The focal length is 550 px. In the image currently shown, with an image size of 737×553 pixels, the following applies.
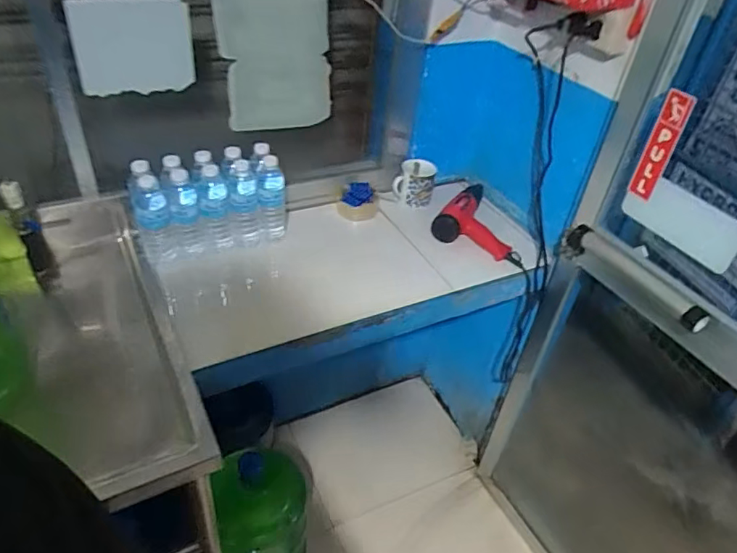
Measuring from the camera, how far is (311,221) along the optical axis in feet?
4.414

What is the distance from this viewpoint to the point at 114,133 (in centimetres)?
106.0

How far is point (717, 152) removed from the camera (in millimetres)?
1694

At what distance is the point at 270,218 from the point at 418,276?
0.391 m

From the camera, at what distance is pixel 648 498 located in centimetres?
181.5

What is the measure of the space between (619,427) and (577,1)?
1491mm

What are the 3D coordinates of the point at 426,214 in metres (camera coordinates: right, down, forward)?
(0.150, -0.159, 1.400)

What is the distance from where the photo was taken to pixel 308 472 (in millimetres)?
1708

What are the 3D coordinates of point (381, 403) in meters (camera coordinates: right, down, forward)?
(0.045, 0.446, 1.925)

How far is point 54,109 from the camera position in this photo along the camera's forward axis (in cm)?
102.6

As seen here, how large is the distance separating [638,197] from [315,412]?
1228 mm

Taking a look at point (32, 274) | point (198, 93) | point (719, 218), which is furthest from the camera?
point (198, 93)

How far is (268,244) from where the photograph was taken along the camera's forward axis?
1.227m

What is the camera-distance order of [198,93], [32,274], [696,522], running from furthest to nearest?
[696,522], [198,93], [32,274]

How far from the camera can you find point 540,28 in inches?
41.83

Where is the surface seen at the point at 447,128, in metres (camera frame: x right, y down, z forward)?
(0.201, -0.376, 1.386)

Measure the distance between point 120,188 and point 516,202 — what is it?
95.1 cm

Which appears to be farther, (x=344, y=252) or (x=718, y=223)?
(x=344, y=252)

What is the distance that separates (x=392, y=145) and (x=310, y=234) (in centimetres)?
33.3

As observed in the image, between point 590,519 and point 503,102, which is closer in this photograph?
point 503,102

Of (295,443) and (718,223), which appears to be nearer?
(718,223)

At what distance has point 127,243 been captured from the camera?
3.755 feet

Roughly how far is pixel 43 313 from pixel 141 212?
0.280 m
